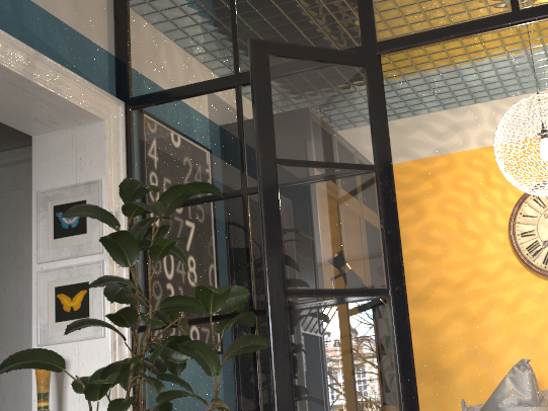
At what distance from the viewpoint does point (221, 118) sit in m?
4.35

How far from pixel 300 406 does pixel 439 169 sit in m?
3.51

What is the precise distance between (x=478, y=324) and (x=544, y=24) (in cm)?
216

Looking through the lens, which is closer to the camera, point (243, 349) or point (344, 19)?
point (243, 349)

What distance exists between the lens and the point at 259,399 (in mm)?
3960

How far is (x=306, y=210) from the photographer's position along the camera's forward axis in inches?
147

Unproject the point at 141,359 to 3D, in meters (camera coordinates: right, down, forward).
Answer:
(-0.51, 0.59, 3.51)

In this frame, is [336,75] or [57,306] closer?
[336,75]

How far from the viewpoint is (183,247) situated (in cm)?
428

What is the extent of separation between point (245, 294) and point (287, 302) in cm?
26

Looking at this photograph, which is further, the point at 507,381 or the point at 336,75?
the point at 507,381

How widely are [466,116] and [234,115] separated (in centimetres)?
284

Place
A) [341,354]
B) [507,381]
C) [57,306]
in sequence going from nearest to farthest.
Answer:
[341,354] < [57,306] < [507,381]

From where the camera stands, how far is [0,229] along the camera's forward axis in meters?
5.00

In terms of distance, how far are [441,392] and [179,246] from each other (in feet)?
9.20

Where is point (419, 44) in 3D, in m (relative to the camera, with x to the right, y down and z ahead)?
(0.66, -0.73, 4.02)

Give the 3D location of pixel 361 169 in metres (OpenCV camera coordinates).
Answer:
(0.38, -0.16, 3.88)

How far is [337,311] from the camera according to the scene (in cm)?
366

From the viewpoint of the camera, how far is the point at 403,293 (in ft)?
12.4

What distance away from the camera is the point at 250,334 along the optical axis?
3.75 metres

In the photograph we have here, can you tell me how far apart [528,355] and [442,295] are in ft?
2.44

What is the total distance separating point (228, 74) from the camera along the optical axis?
4.39m

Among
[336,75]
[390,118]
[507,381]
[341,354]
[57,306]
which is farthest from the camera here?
[390,118]
